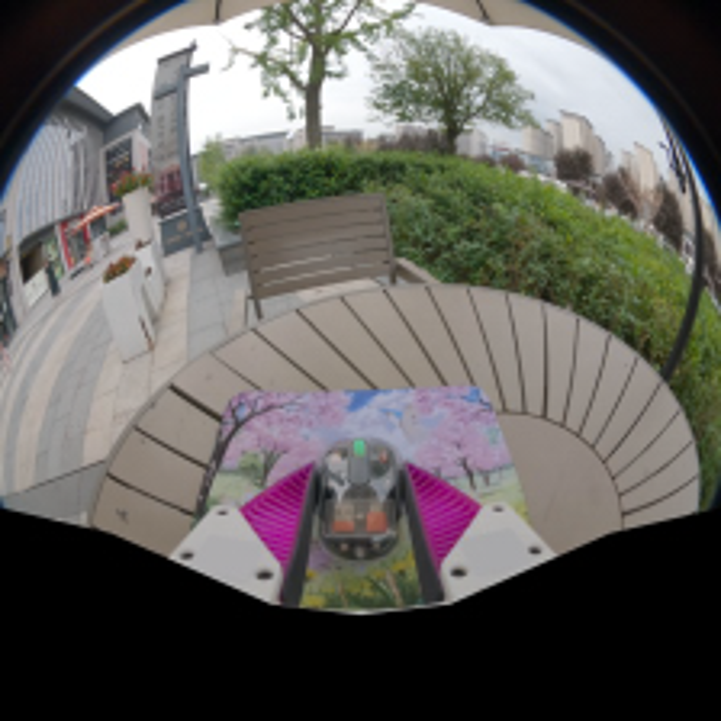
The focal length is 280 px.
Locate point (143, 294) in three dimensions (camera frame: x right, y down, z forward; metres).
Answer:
(-1.752, -0.523, 1.706)

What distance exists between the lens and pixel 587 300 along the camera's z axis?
1.21 meters

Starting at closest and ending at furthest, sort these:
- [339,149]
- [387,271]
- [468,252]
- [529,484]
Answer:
[529,484] → [387,271] → [468,252] → [339,149]

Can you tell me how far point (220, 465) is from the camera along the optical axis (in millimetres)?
219

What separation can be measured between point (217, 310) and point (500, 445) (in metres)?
2.23

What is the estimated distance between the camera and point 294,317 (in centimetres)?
41.8

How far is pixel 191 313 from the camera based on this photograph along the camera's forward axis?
2.02 meters

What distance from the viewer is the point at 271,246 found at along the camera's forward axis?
2.677ft

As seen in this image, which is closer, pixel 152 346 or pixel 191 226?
pixel 152 346

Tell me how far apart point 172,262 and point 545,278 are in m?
4.67

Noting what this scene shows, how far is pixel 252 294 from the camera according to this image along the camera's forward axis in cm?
83.1

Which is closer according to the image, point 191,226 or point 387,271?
point 387,271

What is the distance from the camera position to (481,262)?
188.5 cm

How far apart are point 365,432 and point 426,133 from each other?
6.12 m

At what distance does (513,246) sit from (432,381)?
6.100 feet

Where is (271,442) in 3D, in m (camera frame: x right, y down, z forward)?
(-0.081, 0.076, 0.241)

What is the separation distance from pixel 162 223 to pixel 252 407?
5227 mm

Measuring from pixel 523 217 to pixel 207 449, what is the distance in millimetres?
2134

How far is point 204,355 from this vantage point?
34.5cm

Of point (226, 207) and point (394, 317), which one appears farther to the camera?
point (226, 207)

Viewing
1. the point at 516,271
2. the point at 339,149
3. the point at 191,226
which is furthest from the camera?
the point at 191,226

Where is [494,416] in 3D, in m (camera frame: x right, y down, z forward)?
(0.132, 0.057, 0.254)

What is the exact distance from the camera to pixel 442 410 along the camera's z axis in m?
0.27
